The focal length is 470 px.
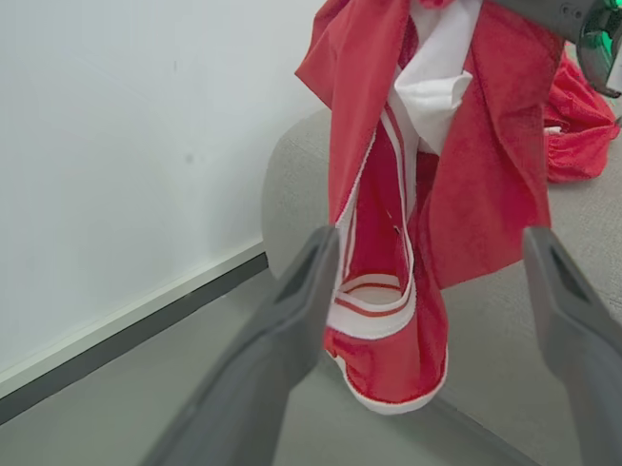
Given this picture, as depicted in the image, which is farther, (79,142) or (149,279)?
(149,279)

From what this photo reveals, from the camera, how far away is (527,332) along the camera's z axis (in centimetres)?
39.0

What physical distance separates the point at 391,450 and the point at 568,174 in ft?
1.341

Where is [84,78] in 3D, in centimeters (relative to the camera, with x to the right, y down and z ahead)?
(-24.1, -16.9, 56.1)

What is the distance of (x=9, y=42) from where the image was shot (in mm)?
506

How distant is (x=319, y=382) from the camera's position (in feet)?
2.199

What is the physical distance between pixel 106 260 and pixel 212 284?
0.561ft

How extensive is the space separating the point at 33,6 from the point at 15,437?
1.646 feet

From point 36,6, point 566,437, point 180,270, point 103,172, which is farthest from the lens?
point 180,270

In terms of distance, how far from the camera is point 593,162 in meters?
0.407

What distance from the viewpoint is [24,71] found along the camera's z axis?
0.524 m

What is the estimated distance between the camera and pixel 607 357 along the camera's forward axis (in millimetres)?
75

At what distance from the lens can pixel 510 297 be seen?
1.309ft

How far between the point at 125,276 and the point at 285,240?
0.768 ft

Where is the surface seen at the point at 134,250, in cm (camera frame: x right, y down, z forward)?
(-22.8, 2.3, 68.6)

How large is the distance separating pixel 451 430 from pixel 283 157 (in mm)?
419

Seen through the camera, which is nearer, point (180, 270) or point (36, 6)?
point (36, 6)

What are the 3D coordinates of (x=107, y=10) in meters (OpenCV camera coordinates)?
(-0.215, -0.240, 0.546)

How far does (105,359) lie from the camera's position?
718 mm

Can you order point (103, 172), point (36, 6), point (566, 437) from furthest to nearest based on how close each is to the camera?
1. point (103, 172)
2. point (36, 6)
3. point (566, 437)

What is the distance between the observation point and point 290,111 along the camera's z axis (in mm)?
763

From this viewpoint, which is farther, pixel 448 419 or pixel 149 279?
pixel 149 279

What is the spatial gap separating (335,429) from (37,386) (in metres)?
0.381
